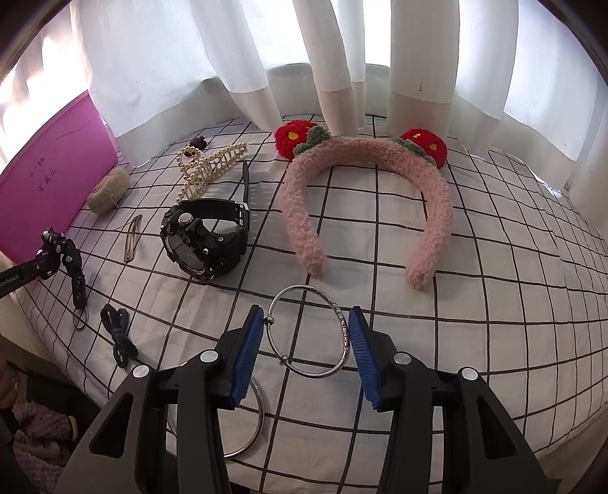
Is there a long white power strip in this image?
no
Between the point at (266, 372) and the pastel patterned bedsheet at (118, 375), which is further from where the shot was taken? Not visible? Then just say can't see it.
can't see it
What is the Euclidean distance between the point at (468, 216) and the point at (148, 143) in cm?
Just about 46.0 centimeters.
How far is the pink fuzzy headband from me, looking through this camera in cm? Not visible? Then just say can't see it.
I'd estimate 21.3 centimeters.
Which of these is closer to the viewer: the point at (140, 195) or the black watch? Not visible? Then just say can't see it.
The black watch is closer.
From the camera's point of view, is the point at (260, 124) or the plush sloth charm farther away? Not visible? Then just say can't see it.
can't see it
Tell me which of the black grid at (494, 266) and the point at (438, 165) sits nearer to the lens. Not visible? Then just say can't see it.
Should be the black grid at (494, 266).
